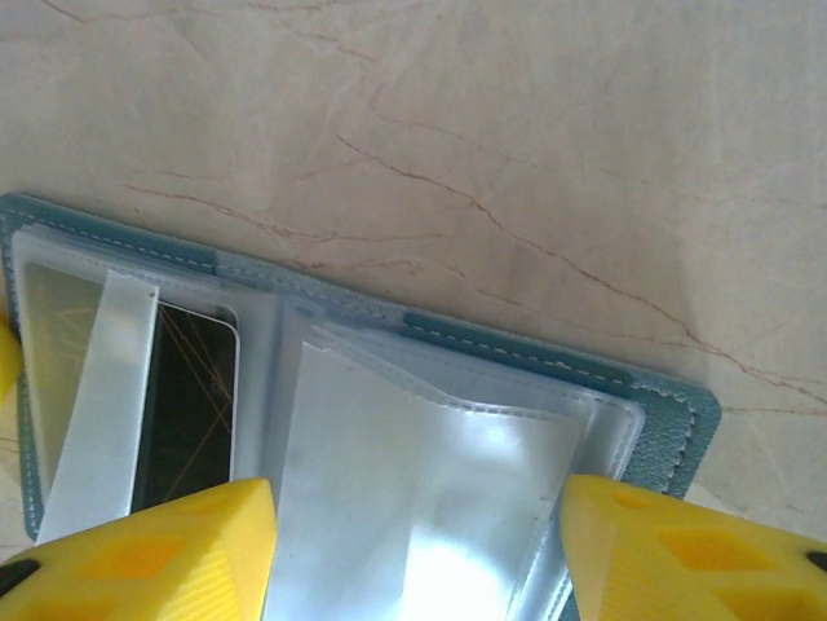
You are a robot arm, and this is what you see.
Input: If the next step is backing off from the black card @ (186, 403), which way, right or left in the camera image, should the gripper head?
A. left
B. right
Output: B
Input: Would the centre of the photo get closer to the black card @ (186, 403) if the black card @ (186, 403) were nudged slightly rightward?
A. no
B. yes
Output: B
